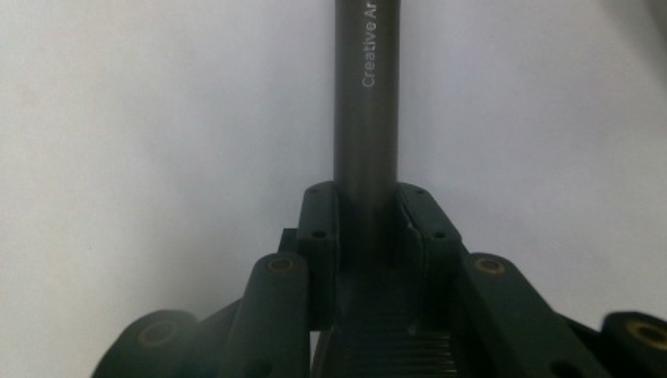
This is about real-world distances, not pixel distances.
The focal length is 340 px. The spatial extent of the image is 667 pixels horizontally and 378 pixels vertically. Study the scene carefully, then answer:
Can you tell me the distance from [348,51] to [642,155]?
96 millimetres

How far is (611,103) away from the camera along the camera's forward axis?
0.104 m

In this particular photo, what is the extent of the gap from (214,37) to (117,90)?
0.040 m

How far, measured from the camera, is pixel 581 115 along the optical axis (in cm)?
10.5

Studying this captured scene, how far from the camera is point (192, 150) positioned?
0.386 ft

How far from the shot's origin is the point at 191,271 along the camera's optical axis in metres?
0.118

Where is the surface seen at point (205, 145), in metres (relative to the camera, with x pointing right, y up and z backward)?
(-0.044, 0.015, -0.117)

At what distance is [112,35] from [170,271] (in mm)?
86

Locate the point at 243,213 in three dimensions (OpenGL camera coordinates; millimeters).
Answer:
(-31, -9, -116)

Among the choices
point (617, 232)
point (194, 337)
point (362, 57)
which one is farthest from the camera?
point (617, 232)

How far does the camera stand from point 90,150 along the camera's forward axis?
0.122 meters

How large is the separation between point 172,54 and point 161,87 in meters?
0.012

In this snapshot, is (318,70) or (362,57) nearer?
(362,57)

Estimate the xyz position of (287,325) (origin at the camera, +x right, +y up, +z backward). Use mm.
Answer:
(-7, -21, -52)

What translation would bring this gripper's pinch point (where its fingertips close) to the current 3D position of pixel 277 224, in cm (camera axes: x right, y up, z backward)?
(-2.7, -0.6, -0.3)

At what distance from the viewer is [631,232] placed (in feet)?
0.340

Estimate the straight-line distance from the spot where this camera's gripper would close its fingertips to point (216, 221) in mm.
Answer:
49

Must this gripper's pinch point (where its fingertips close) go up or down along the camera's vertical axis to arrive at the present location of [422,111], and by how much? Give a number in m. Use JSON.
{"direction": "up", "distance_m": 0.031}

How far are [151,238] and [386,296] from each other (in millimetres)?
85

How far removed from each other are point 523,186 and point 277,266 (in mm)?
82

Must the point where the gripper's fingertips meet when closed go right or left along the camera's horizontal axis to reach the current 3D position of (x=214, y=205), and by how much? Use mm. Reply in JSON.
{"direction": "left", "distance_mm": 49}

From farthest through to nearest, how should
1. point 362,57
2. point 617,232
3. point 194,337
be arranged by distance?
1. point 617,232
2. point 362,57
3. point 194,337

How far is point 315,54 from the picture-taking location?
11.3cm

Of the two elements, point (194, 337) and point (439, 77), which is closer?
point (194, 337)

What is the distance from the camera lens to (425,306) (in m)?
0.073

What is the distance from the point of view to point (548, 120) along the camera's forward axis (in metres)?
0.106

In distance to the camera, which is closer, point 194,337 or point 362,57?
point 194,337
